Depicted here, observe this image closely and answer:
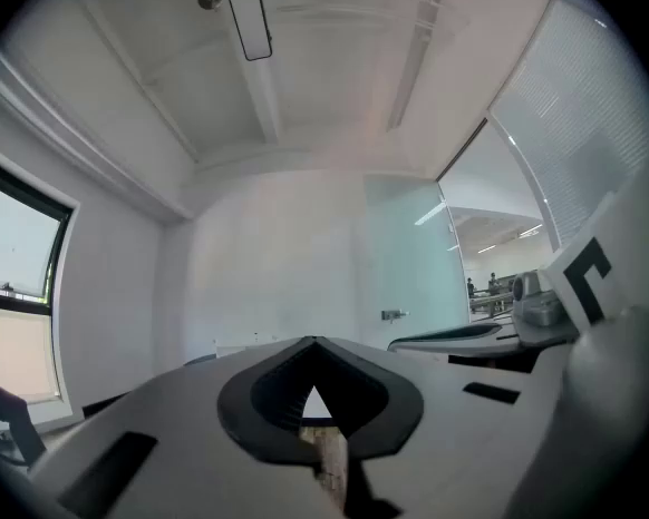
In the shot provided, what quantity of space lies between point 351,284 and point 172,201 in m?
1.886

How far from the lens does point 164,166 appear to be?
1.370m

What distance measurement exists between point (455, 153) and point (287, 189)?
5.771ft

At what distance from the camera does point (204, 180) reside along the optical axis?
1.766m

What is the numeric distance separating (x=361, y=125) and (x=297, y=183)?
146.3 centimetres

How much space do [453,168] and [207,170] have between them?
3.069m

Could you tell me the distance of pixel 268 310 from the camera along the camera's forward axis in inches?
54.43

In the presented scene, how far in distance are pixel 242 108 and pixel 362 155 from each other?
5.441 ft

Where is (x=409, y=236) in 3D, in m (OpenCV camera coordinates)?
(0.795, -0.208, 1.484)

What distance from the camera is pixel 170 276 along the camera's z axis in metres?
1.438

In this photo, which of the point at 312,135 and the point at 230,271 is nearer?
the point at 230,271

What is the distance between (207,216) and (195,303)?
0.944m

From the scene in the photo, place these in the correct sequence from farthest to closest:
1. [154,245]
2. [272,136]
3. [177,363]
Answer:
[272,136] → [154,245] → [177,363]

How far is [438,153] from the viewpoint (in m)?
1.505

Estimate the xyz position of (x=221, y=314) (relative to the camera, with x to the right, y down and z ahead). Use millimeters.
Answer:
(-948, 522, 1367)

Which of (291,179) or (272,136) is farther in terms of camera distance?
(272,136)

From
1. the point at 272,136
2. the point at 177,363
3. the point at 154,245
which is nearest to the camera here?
the point at 177,363

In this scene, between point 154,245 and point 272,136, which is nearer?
point 154,245

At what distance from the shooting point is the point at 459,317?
1332 millimetres

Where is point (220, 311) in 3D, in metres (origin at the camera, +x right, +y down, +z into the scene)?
(-0.963, 0.493, 1.374)

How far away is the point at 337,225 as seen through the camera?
1.544 m

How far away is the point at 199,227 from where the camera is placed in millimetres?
1557

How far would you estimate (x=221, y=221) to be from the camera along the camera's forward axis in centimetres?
156.7
